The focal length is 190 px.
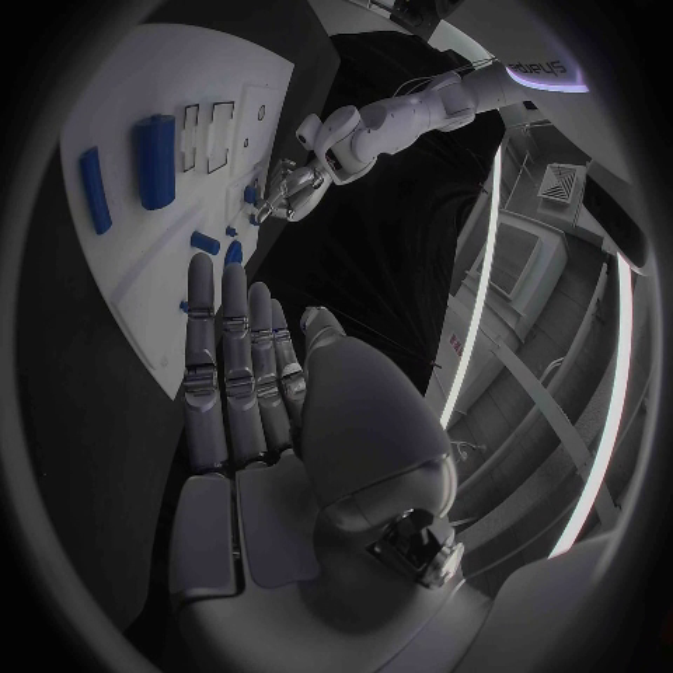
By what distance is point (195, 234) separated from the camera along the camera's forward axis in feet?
0.615

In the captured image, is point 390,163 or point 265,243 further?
point 390,163

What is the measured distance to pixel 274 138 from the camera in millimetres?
301

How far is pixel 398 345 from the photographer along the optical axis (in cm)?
105.1

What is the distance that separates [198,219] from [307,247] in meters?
0.733

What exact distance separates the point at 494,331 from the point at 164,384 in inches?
114.04

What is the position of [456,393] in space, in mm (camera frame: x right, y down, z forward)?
(1290, 468, 1670)

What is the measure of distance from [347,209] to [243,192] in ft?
2.286

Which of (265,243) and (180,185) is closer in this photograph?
(180,185)

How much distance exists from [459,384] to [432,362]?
892mm

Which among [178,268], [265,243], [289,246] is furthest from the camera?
[289,246]

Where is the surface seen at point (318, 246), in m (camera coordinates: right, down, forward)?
(-0.062, -0.359, 0.890)

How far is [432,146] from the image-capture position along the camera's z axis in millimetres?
887

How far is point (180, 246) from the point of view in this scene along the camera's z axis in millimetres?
172

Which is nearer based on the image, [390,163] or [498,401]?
[390,163]

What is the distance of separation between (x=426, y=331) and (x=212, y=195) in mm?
1149

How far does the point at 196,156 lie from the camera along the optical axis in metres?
0.134

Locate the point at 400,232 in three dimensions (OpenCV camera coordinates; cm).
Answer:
(38.0, -46.5, 94.5)

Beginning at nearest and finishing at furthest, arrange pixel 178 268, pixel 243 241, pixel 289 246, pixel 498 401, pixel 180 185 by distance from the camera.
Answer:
1. pixel 180 185
2. pixel 178 268
3. pixel 243 241
4. pixel 289 246
5. pixel 498 401

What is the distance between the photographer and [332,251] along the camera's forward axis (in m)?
0.904

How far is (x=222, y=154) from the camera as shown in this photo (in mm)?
166

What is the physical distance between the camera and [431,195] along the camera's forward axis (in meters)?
0.950

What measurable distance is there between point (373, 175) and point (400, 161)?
0.696 ft
